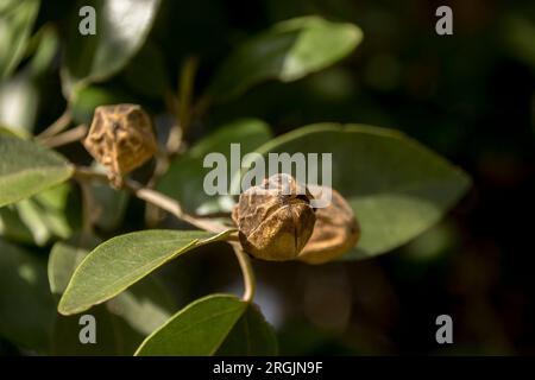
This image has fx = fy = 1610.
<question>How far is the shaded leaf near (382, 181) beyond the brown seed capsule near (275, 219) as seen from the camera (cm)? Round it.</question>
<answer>9</answer>
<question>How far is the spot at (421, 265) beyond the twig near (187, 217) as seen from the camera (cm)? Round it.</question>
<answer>21</answer>
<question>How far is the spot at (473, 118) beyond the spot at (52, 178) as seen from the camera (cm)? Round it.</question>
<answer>20</answer>
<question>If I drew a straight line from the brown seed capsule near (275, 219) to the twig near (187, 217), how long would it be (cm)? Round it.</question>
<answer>5</answer>
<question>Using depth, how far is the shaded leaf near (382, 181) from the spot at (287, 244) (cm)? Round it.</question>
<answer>9</answer>
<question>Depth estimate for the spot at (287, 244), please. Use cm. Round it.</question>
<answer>42</answer>
